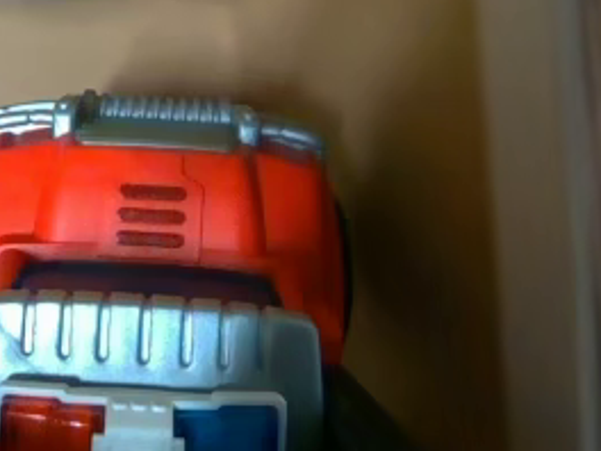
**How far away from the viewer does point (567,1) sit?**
21.2 centimeters

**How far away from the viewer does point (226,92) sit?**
17.6 centimeters

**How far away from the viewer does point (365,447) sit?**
7.9 centimeters

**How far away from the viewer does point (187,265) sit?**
9.1 centimeters

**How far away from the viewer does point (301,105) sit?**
18.6 centimeters

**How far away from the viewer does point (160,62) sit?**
16.8 centimeters

